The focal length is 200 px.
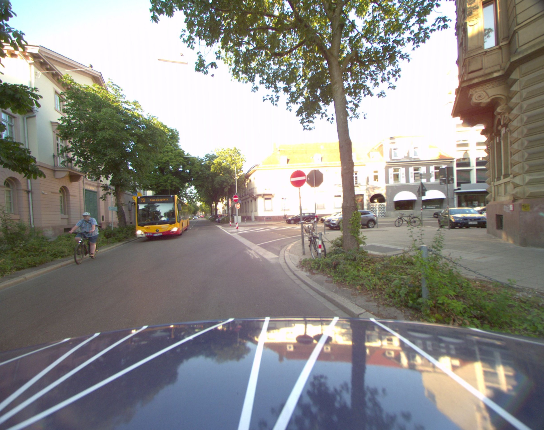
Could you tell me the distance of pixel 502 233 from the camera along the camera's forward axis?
6.93 meters

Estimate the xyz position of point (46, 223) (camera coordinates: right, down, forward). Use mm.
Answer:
(-16714, 636, 14708)

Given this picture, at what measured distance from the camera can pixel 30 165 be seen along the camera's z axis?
19.0ft

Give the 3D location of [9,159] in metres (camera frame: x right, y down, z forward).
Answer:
(-7.53, -1.60, 5.69)

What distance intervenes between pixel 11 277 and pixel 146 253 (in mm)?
3893

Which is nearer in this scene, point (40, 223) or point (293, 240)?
point (293, 240)

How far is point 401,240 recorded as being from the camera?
8900 millimetres

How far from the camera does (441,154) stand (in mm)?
31570

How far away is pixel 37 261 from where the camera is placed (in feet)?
23.5

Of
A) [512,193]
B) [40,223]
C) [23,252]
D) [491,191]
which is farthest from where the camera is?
[40,223]

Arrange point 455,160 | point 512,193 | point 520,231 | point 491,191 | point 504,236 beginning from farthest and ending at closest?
1. point 455,160
2. point 491,191
3. point 504,236
4. point 512,193
5. point 520,231

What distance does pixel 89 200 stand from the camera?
21840 millimetres

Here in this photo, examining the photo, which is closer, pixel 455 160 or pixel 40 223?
pixel 40 223

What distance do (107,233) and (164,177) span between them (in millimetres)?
19578

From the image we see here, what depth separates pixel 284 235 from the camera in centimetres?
1449

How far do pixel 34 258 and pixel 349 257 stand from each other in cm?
1067

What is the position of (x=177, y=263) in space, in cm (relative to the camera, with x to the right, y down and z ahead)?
(-328, 168, 698)

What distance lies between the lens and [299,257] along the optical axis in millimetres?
6996

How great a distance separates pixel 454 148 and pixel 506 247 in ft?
108

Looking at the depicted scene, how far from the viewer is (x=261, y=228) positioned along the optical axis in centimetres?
2061

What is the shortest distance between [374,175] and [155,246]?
119 feet

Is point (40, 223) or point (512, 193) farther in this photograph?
point (40, 223)

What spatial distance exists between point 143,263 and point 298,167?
27.3 meters
